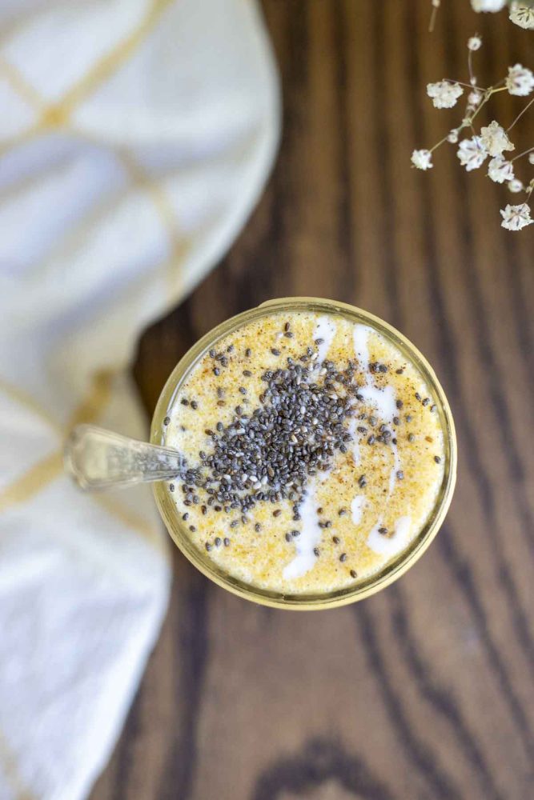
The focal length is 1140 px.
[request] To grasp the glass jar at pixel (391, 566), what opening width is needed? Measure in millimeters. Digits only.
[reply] 80
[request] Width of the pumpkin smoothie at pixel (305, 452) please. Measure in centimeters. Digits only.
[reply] 7.4
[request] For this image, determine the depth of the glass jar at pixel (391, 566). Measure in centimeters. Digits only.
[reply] 29.9
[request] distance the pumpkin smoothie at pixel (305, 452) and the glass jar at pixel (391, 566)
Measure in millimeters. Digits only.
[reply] 38
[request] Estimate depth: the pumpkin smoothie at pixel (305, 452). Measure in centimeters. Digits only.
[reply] 29.3
